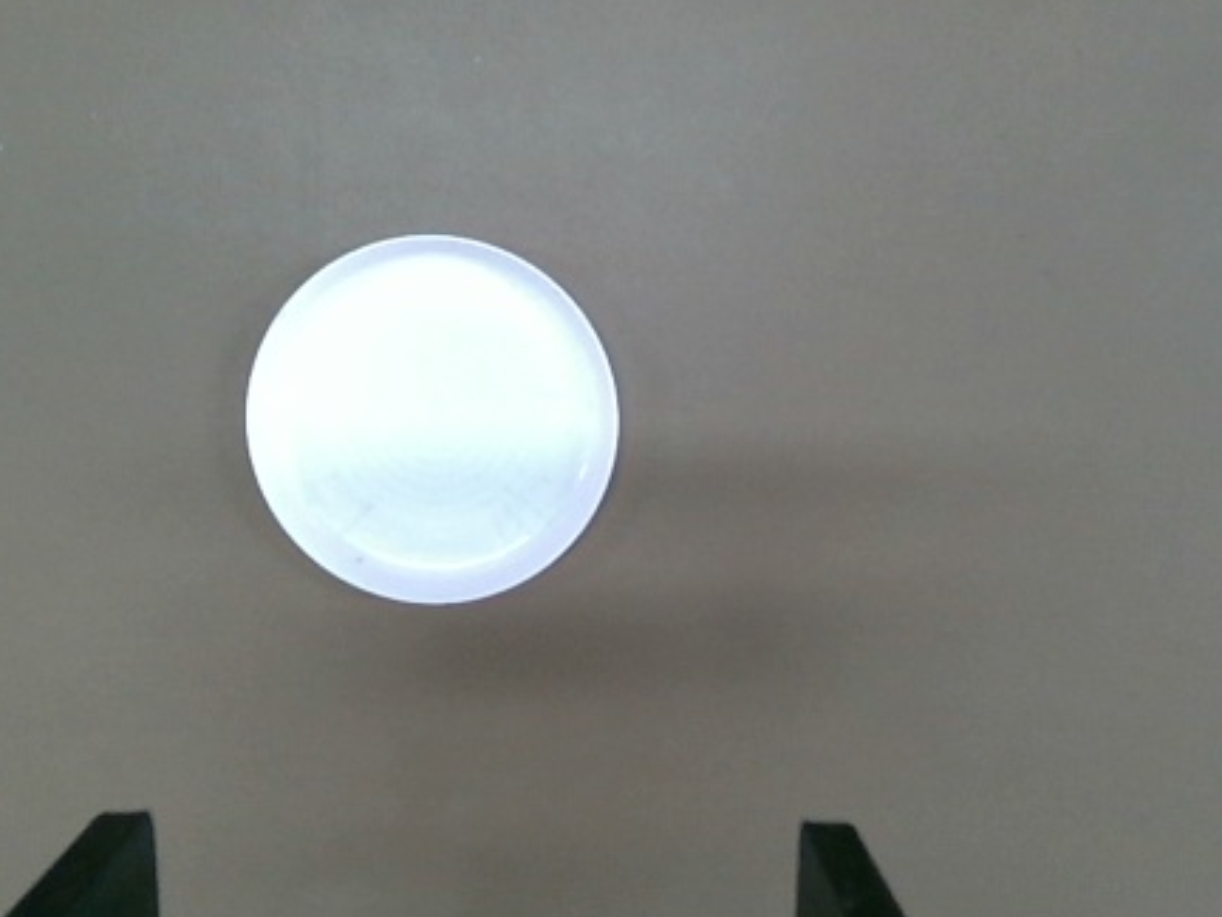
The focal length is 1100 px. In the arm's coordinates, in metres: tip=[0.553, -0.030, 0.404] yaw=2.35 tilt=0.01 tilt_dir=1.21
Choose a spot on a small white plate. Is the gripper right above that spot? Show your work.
Small white plate: at (428, 403)
Where the gripper would land: (526, 467)
Error right in the picture ≈ -0.049 m
Error up in the picture ≈ 0.033 m
Picture right, in the arm's axes = (cos(yaw), sin(yaw)) = (cos(2.35), sin(2.35)) = (-0.703, 0.711)
Picture up, in the arm's axes = (-sin(yaw), cos(yaw)) = (-0.711, -0.703)
Move = error right * picture right + error up * picture up = -0.049 * (-0.703, 0.711) + 0.033 * (-0.711, -0.703) = (0.011, -0.058) m
New position = tip + move = (0.553, -0.030) + (0.011, -0.058) = (0.564, -0.088) m
Length of the move = sqrt(0.011^2 + (-0.058)^2) = 0.059 m
Lined up (within 0.02 m)? 0.059 >= 0.02, so no
